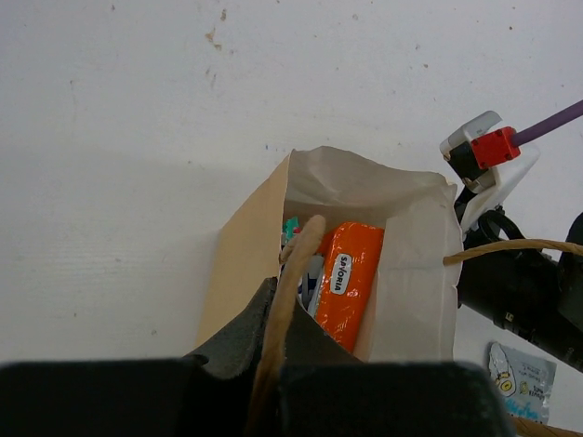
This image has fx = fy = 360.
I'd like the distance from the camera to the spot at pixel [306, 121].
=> Somewhere near 39.1 cm.
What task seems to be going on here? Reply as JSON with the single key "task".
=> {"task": "putting packets into a paper bag or taking them out"}
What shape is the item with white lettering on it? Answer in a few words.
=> a long rectangle
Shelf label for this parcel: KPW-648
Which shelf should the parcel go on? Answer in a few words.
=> shelf KPW-648
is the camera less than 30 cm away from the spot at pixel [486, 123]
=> yes
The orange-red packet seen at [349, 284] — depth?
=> 19.9 cm or so.
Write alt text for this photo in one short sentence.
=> An open paper bag with twine handles stands on a white surface with an orange-red packet inside.
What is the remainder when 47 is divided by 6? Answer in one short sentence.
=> The remainder is 5.
